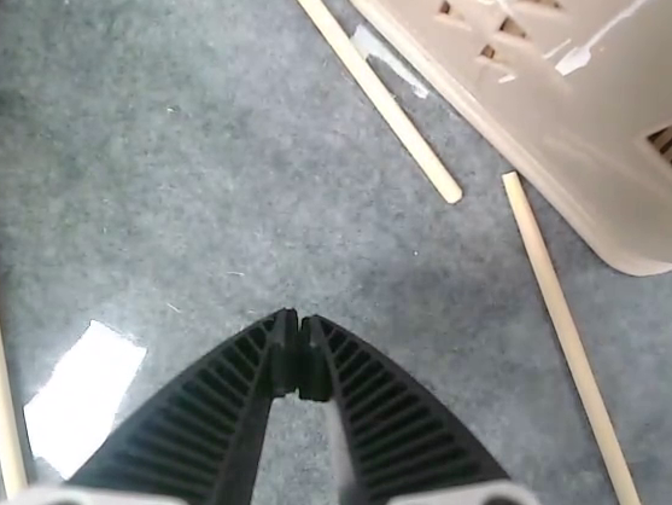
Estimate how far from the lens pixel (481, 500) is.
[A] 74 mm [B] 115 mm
A
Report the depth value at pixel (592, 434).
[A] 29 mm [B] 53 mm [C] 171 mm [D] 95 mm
C
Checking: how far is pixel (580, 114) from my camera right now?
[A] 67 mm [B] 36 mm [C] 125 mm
C
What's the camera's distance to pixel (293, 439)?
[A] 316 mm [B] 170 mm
B
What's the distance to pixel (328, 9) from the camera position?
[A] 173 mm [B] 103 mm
A
